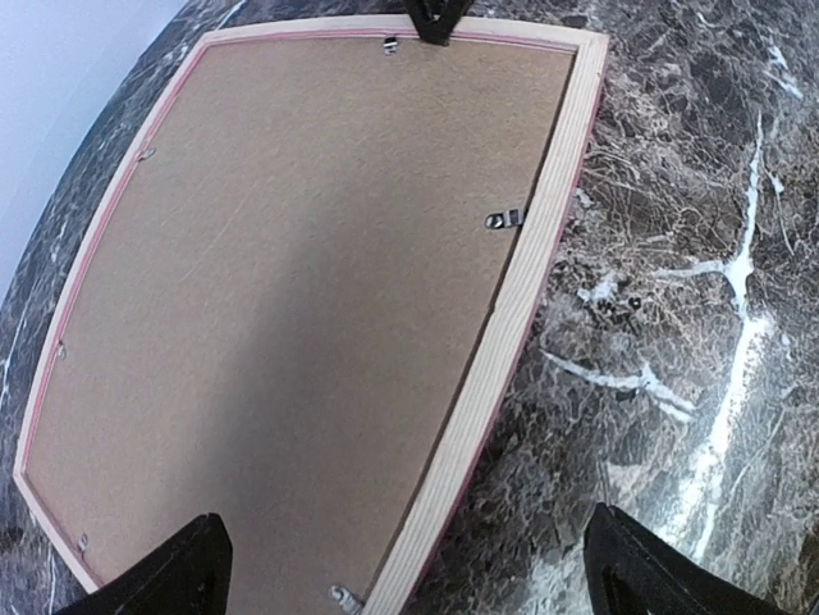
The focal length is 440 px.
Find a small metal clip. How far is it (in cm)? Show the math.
Location: (509, 218)
Opposite edges: (485, 222), (524, 216)
Size in the image = sqrt((524 - 485)^2 + (222 - 216)^2) = 39 px
Physical size ≈ 1.9 cm
Distance = focal length * physical size / size in the image = 440 * 1.9 / 39 = 21.4 cm
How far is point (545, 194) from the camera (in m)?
0.191
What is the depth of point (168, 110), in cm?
32.3
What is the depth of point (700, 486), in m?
0.140
